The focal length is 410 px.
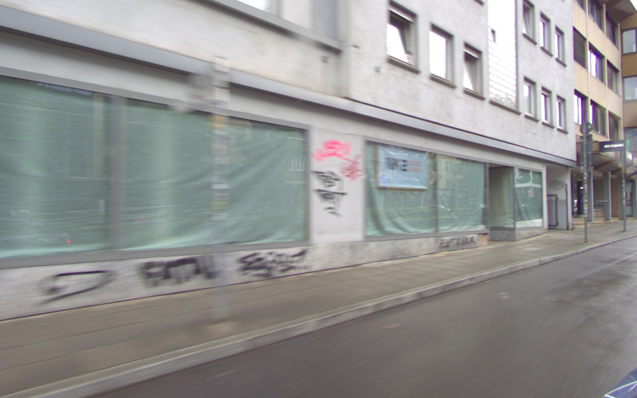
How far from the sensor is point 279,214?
7.11 metres

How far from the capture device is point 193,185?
601 cm

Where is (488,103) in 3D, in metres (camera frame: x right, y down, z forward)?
(5.03, -2.75, 12.57)

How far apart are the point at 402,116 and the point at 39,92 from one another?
23.2 feet

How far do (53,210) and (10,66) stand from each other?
5.39ft

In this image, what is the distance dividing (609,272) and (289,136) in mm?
6953

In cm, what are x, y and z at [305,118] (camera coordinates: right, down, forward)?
(-26, -143, 754)

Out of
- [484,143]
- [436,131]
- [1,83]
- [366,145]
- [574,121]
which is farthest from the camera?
[574,121]

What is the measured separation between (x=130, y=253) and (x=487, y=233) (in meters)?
12.8

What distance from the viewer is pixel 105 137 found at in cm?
510

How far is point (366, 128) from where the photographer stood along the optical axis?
8.79m

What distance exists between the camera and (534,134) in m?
15.1

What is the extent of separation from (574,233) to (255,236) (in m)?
14.0

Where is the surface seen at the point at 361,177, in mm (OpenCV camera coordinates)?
(884, -444, 8655)

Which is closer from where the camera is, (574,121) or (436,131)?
(436,131)

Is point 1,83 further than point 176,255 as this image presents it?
No

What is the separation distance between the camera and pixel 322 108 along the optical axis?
7.87m

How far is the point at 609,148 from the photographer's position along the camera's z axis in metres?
18.5

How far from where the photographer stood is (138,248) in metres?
5.36

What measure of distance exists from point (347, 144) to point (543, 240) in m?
8.90

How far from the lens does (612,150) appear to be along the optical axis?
65.1ft

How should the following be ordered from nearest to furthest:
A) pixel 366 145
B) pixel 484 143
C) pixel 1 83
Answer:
pixel 1 83, pixel 366 145, pixel 484 143

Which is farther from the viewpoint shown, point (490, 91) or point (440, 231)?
point (490, 91)
